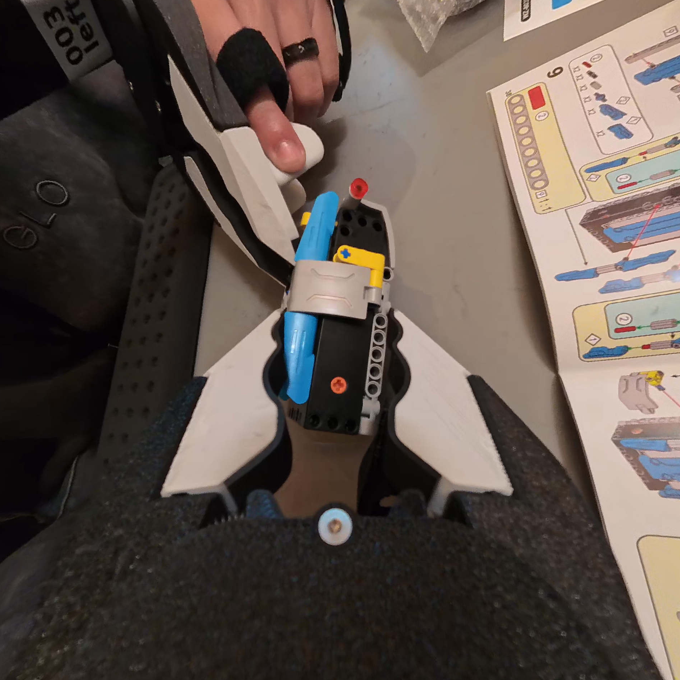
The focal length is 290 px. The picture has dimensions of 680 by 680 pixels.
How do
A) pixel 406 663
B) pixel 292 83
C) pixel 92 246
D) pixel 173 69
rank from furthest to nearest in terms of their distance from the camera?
pixel 92 246
pixel 292 83
pixel 173 69
pixel 406 663

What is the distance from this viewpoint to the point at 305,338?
0.123m

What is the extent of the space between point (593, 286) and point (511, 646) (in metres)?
0.136

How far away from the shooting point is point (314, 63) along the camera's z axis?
0.538ft

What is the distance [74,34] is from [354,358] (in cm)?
20.8

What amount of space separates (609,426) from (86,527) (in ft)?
0.543

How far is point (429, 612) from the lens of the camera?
0.042 m

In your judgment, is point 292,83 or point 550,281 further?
point 292,83

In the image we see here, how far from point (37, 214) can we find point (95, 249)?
4.8cm

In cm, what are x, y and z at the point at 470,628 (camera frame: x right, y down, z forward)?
(1.8, 4.0, 4.0)

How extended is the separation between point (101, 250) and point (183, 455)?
0.335 m

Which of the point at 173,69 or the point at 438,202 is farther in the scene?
the point at 438,202

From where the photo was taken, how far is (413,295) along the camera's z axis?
178 millimetres

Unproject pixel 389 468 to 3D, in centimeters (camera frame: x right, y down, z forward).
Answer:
(1.3, 3.4, 7.6)

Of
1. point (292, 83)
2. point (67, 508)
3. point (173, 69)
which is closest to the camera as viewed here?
point (173, 69)

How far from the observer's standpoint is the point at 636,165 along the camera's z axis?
13.3 cm

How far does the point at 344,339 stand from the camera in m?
0.126

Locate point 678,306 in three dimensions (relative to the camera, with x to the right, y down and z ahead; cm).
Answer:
(12.9, -1.3, 11.1)

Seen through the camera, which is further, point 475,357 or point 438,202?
point 438,202

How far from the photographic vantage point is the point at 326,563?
47 millimetres

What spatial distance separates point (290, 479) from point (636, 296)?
0.650ft

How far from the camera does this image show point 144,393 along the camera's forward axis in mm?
249

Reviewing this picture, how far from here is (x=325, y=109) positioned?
0.195 m
